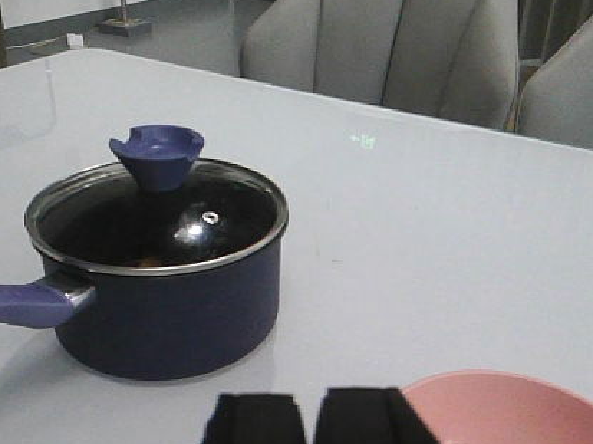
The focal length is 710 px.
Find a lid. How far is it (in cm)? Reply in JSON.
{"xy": [226, 194], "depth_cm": 51.2}
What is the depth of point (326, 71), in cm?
126.5
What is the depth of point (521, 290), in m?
0.57
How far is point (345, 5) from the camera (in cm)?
123.1
